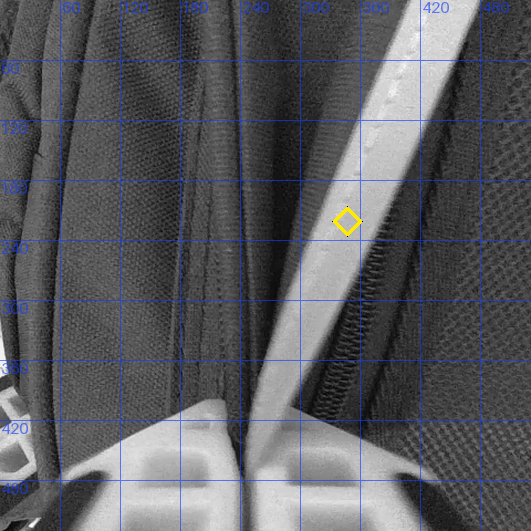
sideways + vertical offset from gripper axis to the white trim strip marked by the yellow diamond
right by 13 millimeters / up by 51 millimeters
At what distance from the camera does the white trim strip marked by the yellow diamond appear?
61 millimeters
